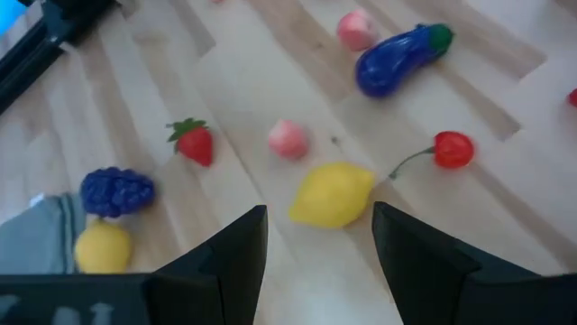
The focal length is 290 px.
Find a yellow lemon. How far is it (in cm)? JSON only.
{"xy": [333, 193], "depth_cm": 18.5}
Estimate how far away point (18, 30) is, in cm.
49.8
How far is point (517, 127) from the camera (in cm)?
19.0
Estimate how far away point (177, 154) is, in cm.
29.7
